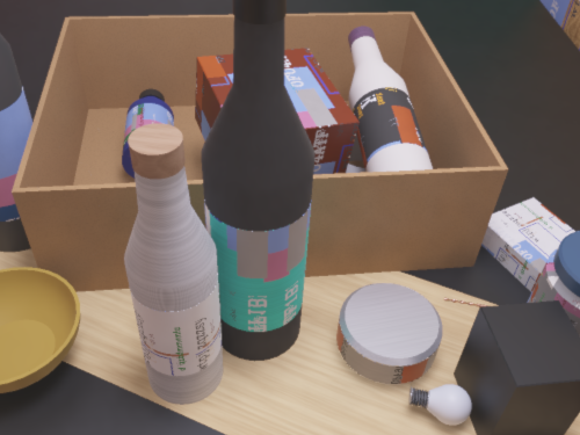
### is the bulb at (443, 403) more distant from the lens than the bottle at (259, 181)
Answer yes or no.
Yes.

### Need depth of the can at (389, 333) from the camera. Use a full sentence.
The can at (389, 333) has a depth from the camera of 49.6 centimeters.

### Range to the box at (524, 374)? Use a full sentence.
Along the camera's viewing axis, the box at (524, 374) is 41.0 centimeters out.

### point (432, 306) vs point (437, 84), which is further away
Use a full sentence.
Between point (432, 306) and point (437, 84), the more distant from the lens is point (437, 84).

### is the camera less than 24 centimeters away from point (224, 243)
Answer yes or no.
No.

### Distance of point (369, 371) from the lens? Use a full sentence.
Point (369, 371) sits 49.3 centimeters from the camera.

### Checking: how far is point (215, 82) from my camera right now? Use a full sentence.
Point (215, 82) has a depth from the camera of 57.1 centimeters.

